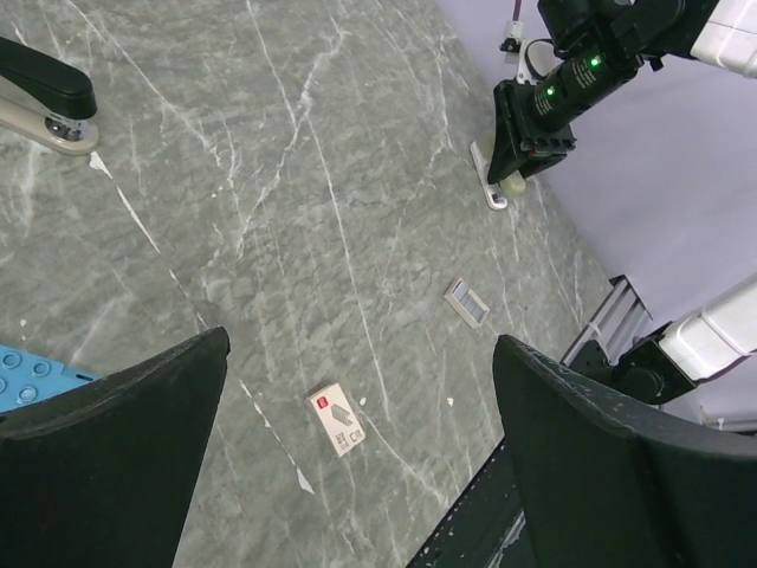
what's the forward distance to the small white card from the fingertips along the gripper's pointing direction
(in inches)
I'd say 2.8 in.
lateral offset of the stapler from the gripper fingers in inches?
9.4 in to the left.
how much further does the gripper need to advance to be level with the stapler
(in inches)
9.0 in along the approach axis.
